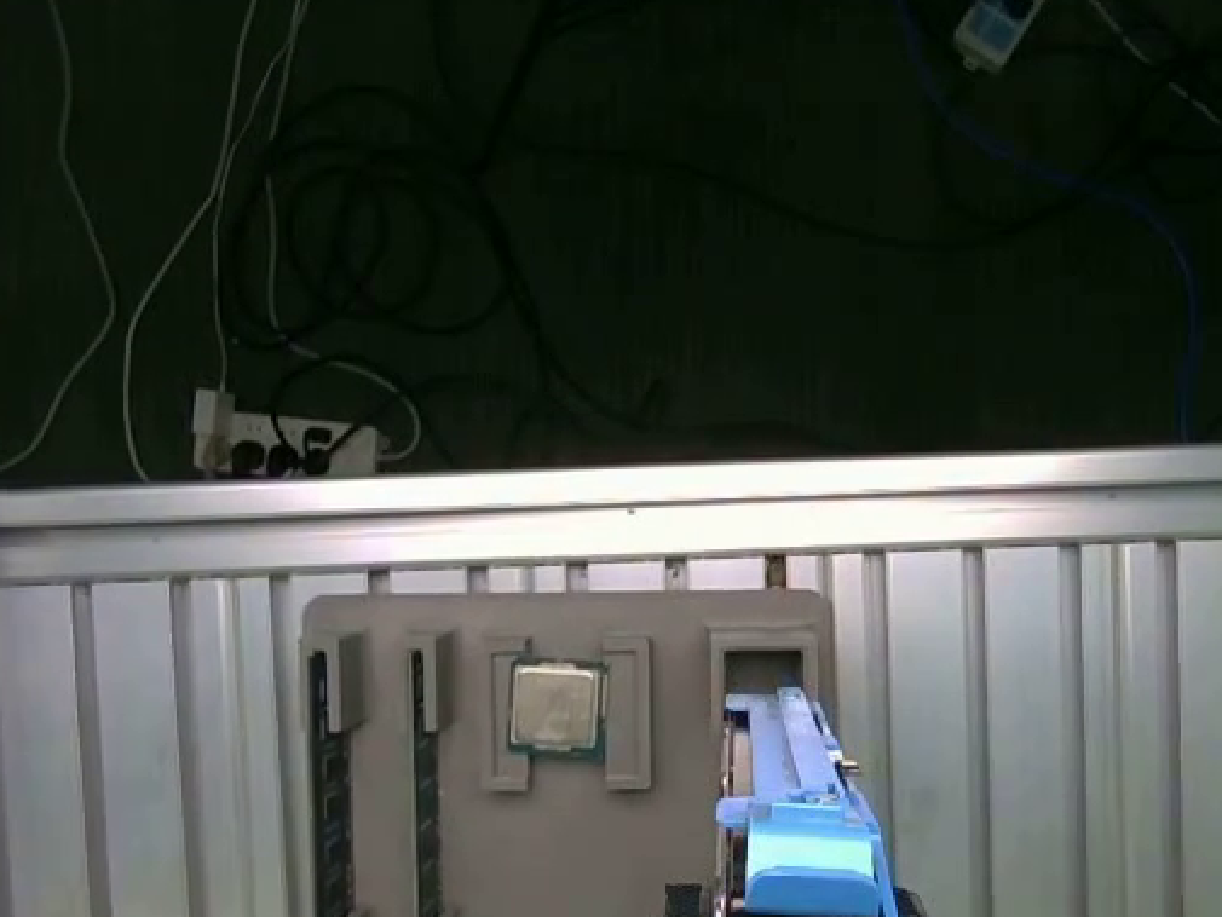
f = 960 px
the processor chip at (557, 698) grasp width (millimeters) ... 35
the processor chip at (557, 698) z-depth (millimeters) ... 365
